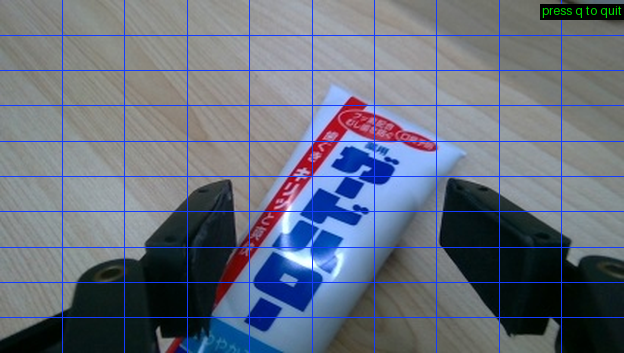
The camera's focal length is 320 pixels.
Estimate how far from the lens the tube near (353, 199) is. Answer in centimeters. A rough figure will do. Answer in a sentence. The image puts the tube near (353, 199) at a depth of 11 centimeters.
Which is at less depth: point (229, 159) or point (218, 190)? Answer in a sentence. Of point (229, 159) and point (218, 190), the one in front from the camera's view is point (218, 190).
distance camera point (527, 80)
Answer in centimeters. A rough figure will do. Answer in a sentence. The range from the camera to point (527, 80) is 15 centimeters.
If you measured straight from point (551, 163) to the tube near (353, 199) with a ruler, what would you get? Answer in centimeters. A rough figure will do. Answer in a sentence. The distance separating point (551, 163) and the tube near (353, 199) is roughly 9 centimeters.
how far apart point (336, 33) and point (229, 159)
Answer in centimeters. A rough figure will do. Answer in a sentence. distance from point (336, 33) to point (229, 159) is roughly 8 centimeters
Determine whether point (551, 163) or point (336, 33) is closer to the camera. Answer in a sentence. Between point (551, 163) and point (336, 33), the lens is nearest to point (551, 163).
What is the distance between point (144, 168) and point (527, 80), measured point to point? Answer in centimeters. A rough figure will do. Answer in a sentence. The distance from point (144, 168) to point (527, 80) is 18 centimeters.
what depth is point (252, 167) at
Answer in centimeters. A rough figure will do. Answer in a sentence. The camera sees point (252, 167) at a depth of 14 centimeters.
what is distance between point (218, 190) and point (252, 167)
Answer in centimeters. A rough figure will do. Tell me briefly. Straight-line distance, point (218, 190) to point (252, 167): 5 centimeters.
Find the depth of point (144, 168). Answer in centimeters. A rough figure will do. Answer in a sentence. Measured from the camera, point (144, 168) is 14 centimeters away.
